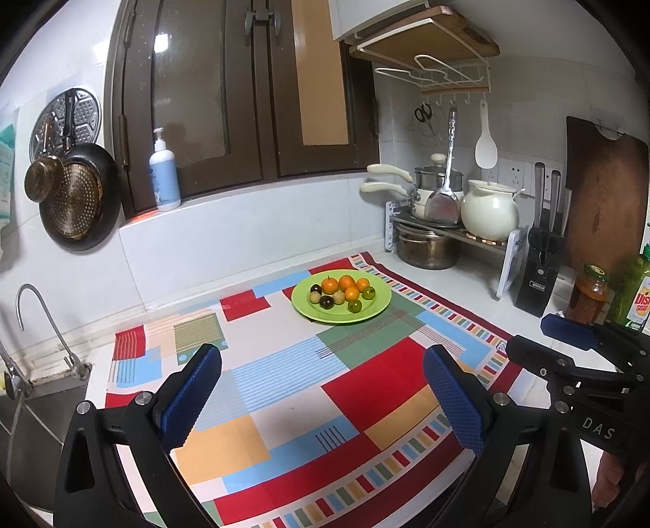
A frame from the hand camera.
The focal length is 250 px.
Any idea how far pixel (391,366) is from pixel (261,81) in mm?
Roughly 709 mm in a straight line.
Quick one: depth of pixel (216,157) in mm?
Around 521 mm.
From this vantage point, how far off is pixel (391,366) in mm?
376 mm from the camera.
Where along the depth axis is pixel (261,81), counting from the camera in mm?
Looks like 486 mm.
How long would a straight line from pixel (216,157) to pixel (484,130) be in mm?
~680 mm
